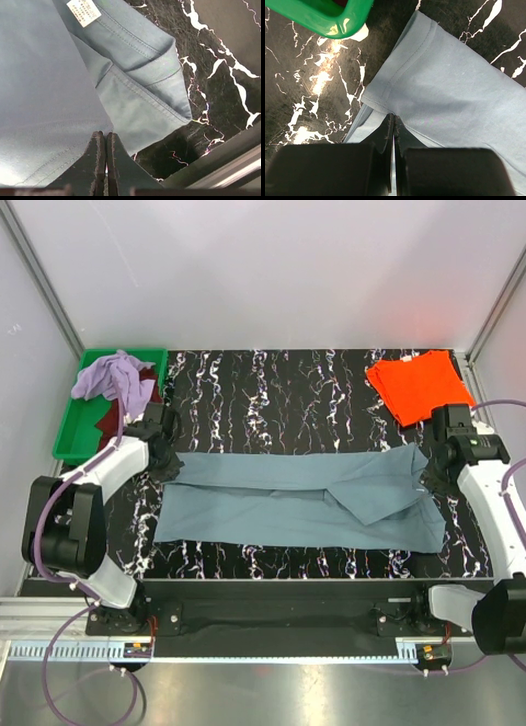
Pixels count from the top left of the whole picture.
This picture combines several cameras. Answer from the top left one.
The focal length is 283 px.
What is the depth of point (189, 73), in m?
0.280
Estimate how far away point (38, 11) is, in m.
0.243
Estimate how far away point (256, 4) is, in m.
0.256
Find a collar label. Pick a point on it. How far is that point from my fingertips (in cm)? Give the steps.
Where the fingertips would meet: pixel (106, 139), depth ≈ 14.9 cm
Collar label: pixel (83, 7), depth ≈ 24.4 cm
Forward = object depth - fingertip depth = 24.4 - 14.9 = 9.5 cm
Right of the fingertips ≈ -2.1 cm
Down from the fingertips ≈ -10.2 cm
Straight-line distance = √(forward² + right² + down²) = √(9.5² + (-2.1)² + (-10.2)²) = 14.1 cm
